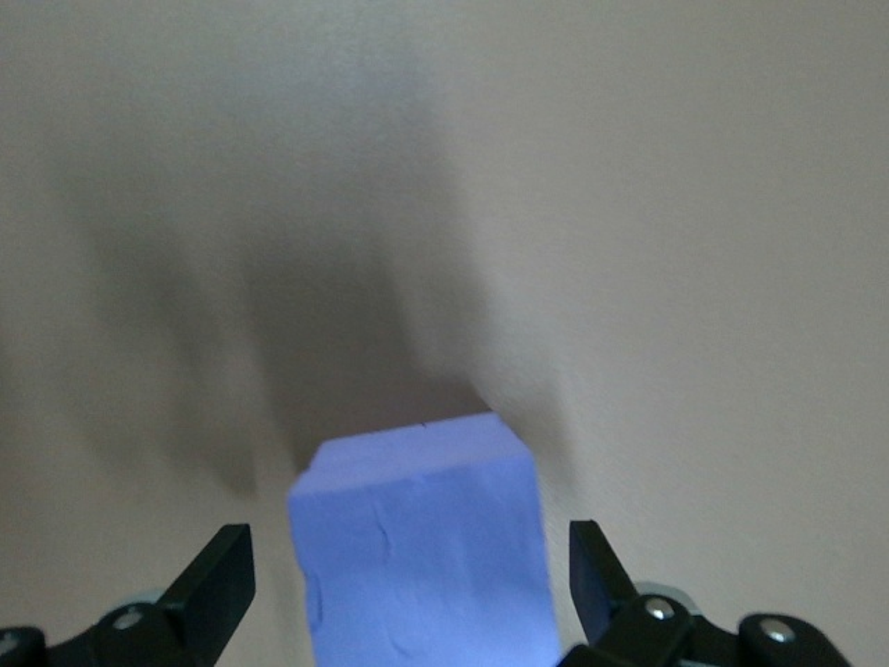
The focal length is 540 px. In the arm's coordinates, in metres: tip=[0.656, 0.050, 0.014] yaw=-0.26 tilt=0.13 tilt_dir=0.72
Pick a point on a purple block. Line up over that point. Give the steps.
Purple block: pixel (418, 534)
Going straight down, the gripper lands at: (412, 531)
Offset right in the image ≈ 0.002 m
Offset up in the image ≈ 0.013 m
Image right, in the arm's axes = (cos(yaw), sin(yaw)) = (cos(-0.26), sin(-0.26)) = (0.966, -0.257)
Image up, in the arm's axes = (-sin(yaw), cos(yaw)) = (0.257, 0.966)
Move = offset right × image right + offset up × image up = 0.002 × (0.966, -0.257) + 0.013 × (0.257, 0.966) = (0.005, 0.012) m
Goal = tip + move = (0.656, 0.050) + (0.005, 0.012) = (0.661, 0.062) m
Length of the move = √(0.005² + 0.012²) = 0.013 m
Lined up before the move (within 0.02 m)? 0.013 < 0.02, so yes
